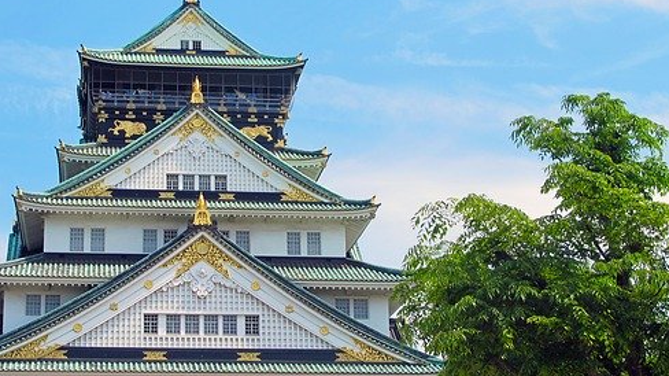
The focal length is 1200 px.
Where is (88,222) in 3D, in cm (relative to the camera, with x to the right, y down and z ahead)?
(-1029, 146, 4988)

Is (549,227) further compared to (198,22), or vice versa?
(198,22)

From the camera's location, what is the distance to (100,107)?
57.6 m

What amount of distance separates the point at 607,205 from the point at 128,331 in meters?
24.6

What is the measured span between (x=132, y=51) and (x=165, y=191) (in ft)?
35.8

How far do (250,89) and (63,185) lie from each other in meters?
13.4

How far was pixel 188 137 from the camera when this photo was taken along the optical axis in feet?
172

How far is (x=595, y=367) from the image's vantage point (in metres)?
24.1

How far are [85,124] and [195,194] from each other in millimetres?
15028

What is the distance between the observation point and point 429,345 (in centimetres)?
2476

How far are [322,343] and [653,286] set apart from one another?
936 inches

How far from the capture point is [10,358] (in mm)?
42891

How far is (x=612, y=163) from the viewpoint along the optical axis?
25.9m

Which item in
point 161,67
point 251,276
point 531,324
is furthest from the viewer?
point 161,67

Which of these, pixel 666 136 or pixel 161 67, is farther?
pixel 161 67

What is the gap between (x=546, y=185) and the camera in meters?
25.6

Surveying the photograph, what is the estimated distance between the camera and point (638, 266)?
23.9 m

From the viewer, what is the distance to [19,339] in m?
43.2

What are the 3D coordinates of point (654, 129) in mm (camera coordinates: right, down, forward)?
(7035, -1279, 26543)

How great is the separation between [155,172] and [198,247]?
692cm

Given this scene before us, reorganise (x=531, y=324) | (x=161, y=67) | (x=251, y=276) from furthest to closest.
(x=161, y=67), (x=251, y=276), (x=531, y=324)

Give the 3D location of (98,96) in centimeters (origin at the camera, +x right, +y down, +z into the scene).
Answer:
(-1145, -442, 5785)
